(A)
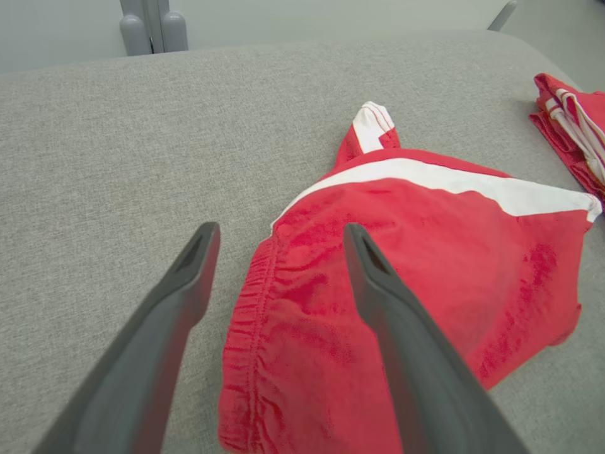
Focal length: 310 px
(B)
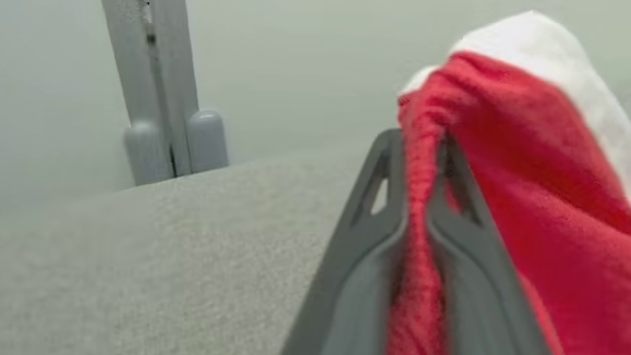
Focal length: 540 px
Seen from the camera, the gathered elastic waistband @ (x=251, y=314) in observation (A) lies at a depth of 5.7 inches.
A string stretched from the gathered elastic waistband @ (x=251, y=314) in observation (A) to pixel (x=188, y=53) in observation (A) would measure 11.0 inches.
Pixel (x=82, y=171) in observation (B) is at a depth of 26.1 inches.
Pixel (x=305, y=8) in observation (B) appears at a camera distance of 24.5 inches.
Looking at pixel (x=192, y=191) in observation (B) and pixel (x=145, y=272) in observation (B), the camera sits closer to pixel (x=145, y=272) in observation (B).
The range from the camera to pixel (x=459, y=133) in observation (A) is 12.2 inches.
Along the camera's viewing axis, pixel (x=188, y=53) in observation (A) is 11.6 inches out.
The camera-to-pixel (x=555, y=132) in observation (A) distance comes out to 13.4 inches.
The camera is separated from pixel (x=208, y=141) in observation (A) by 9.1 inches.
